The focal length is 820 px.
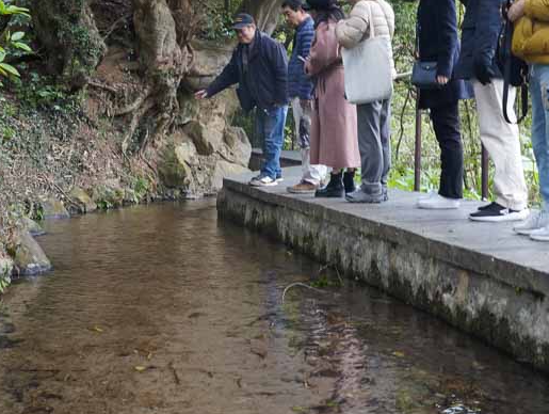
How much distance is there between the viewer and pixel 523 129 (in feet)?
30.4

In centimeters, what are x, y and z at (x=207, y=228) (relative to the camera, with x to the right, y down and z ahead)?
(-78, 25, 959)

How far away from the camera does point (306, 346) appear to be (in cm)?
436

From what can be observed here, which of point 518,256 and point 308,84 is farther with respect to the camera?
point 308,84

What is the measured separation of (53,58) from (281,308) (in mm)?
8433

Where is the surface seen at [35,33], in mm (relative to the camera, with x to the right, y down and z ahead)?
(-3605, -2612, 12170)

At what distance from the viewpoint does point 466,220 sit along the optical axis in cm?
553

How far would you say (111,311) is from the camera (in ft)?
17.1

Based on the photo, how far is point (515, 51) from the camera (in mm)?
4372

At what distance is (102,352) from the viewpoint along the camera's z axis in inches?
169

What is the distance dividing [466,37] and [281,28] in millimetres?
12439

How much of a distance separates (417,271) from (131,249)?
3623 mm

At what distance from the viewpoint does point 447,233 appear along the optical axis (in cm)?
493

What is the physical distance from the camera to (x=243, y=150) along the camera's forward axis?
16.4 m

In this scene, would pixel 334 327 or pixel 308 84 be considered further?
pixel 308 84

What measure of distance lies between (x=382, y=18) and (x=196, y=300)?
2.60 metres

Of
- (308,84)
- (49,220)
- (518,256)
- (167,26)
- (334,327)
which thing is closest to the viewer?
(518,256)

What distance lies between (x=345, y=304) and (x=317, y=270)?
4.13 ft

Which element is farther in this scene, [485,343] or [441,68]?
[441,68]

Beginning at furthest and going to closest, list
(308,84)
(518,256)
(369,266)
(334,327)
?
(308,84) → (369,266) → (334,327) → (518,256)

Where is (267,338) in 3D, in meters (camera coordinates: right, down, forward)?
(-0.04, 0.71, 4.52)

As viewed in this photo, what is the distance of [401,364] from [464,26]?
2424 mm

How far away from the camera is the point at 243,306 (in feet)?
17.4
